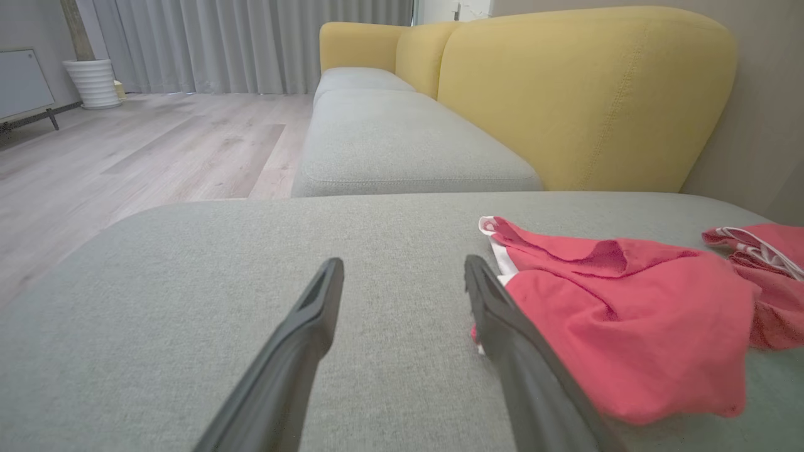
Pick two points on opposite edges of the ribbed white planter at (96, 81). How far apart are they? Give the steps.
Actual size ≈ 28.4 cm
Edges: (76, 87), (113, 77)
Apparent size = √((113 − 76)² + (87 − 77)²) = 38 px
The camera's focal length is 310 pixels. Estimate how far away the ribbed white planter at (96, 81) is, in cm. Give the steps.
Distance = focal length × actual size / apparent size = 310 × 28.4 / 38 = 231.7 cm
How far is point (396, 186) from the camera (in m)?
0.62
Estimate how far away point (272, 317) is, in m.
0.25
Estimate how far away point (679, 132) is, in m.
0.61
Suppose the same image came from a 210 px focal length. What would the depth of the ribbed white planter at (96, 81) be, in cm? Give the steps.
Distance = focal length × actual size / apparent size = 210 × 28.4 / 38 = 156.9 cm
